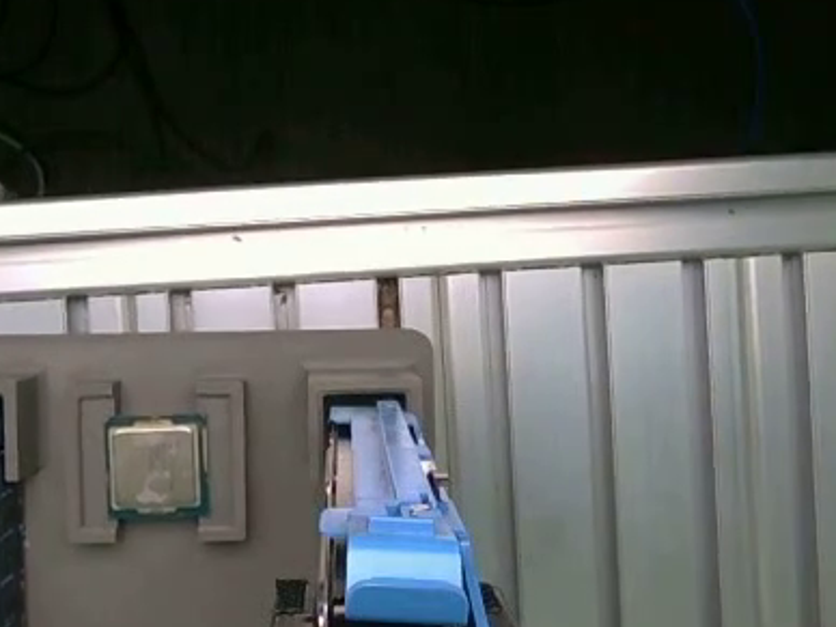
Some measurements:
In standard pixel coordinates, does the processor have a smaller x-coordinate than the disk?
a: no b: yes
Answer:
b
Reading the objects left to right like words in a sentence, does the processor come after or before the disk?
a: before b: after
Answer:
a
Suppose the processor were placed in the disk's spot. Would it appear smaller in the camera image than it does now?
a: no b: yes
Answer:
a
